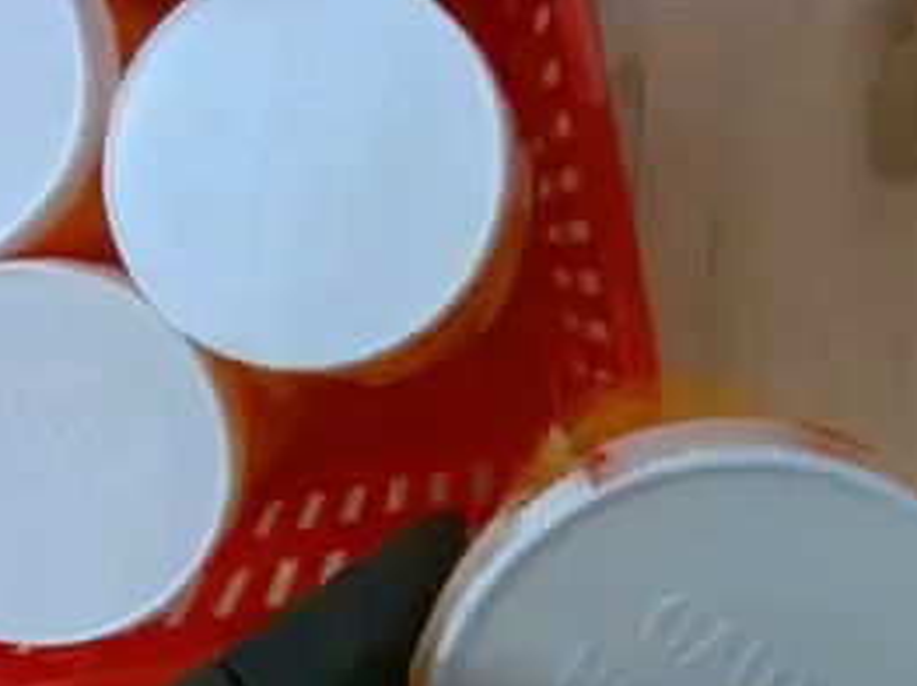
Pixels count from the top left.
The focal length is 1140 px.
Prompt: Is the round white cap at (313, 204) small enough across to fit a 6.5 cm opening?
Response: Yes

